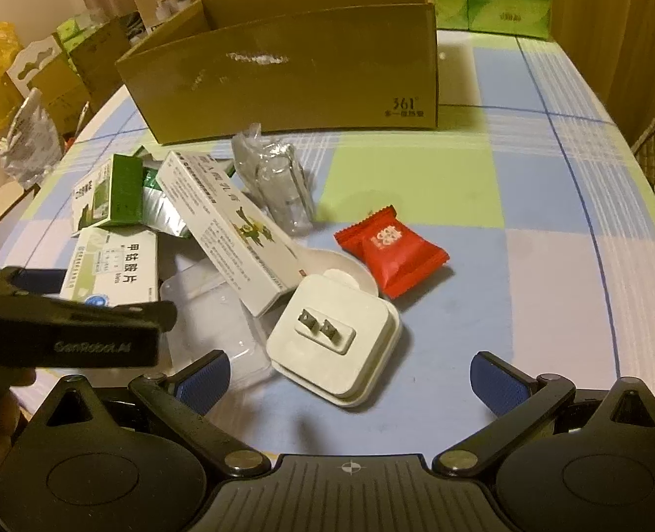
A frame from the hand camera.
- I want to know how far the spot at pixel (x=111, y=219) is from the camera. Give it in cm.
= 25.3
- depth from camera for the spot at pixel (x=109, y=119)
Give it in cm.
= 51.5
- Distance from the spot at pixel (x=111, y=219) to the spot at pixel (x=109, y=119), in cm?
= 39.5
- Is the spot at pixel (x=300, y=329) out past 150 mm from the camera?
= yep
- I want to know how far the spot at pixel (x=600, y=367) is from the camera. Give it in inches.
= 7.2
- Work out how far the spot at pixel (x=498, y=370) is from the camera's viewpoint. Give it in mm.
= 106
